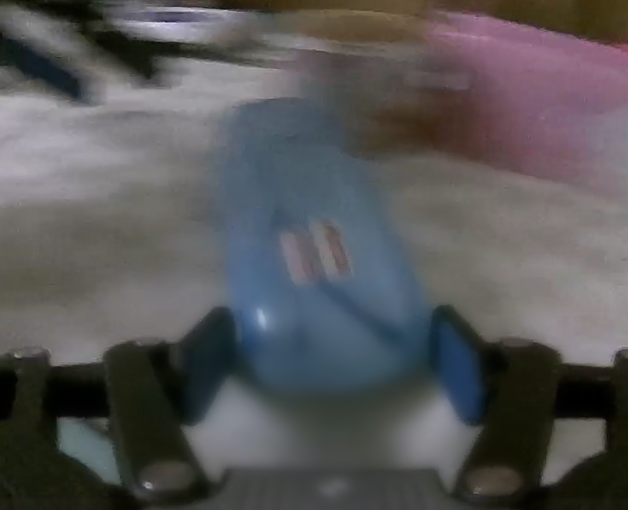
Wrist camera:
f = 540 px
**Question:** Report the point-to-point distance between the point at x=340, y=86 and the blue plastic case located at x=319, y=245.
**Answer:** 12.9 cm

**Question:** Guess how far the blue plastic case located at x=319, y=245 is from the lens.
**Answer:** 14.2 cm

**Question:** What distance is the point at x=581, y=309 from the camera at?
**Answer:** 16.7 cm

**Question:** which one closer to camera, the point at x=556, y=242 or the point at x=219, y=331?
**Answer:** the point at x=219, y=331

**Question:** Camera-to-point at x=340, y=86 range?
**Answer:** 24.6 cm

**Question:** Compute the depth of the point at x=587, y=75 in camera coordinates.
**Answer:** 21.8 cm

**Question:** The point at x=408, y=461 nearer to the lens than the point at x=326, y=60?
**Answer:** yes

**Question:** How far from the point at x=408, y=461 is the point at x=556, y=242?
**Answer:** 11.3 cm

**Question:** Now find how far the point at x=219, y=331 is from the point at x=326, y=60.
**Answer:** 16.5 cm

